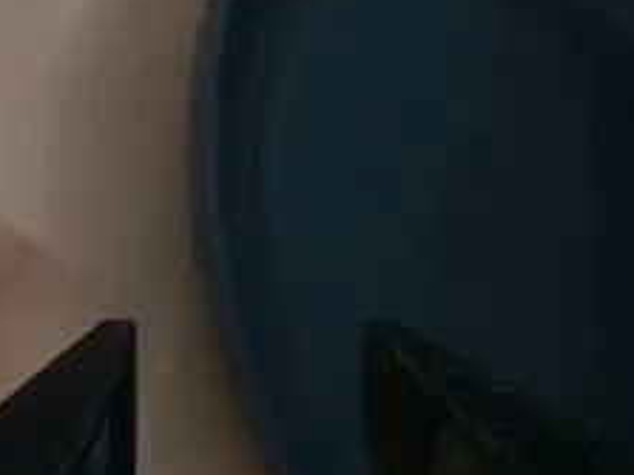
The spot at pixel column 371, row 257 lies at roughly 18.9 cm from the camera.
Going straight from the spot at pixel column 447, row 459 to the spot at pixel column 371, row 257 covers 10.7 cm.
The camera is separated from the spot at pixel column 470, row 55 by 21.8 cm.
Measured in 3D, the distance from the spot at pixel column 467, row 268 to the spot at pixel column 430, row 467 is 12.3 cm.
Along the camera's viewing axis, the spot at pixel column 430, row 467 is 8.8 cm out.
